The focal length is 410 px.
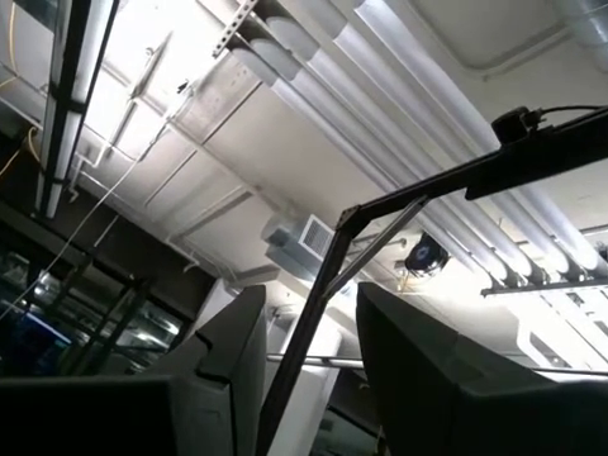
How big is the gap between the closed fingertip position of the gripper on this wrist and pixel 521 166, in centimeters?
66.1

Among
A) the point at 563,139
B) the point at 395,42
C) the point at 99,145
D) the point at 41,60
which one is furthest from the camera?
the point at 99,145

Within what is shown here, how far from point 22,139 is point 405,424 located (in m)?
5.704

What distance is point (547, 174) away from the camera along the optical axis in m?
0.646

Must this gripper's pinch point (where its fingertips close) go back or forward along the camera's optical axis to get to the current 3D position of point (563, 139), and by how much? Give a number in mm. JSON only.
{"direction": "forward", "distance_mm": 504}

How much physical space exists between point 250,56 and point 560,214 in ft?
5.228

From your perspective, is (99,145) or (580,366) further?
(99,145)

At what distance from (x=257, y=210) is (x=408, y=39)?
2524 millimetres

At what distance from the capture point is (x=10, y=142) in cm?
471.3

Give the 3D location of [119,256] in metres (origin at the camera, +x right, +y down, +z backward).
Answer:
(-2.361, 0.364, -5.098)

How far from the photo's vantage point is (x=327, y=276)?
3.052 ft

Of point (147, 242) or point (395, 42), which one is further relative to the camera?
point (147, 242)

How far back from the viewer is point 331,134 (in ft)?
6.461

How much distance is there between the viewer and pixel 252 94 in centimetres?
262.1

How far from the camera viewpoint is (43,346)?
3.510m

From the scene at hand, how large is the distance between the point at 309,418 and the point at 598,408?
550.8 cm

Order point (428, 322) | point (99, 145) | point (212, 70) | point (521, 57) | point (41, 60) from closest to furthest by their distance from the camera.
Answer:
point (428, 322) → point (521, 57) → point (212, 70) → point (41, 60) → point (99, 145)

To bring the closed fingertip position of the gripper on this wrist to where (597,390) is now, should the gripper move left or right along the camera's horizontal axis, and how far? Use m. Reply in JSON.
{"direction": "right", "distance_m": 0.023}

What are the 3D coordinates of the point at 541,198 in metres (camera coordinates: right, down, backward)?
(1.078, -0.135, -1.928)

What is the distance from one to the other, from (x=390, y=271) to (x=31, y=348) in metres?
3.258

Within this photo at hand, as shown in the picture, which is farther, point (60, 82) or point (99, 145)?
point (99, 145)

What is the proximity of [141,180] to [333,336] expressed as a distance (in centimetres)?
293.5

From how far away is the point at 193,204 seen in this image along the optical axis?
13.894ft

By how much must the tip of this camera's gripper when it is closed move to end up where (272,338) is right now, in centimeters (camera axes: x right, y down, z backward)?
(-43.8, 150.1, -549.2)

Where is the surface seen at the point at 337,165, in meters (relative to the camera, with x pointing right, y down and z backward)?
(0.228, -0.437, -2.897)

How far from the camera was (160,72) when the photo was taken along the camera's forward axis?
2.753 m

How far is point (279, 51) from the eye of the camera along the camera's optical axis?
1.677 metres
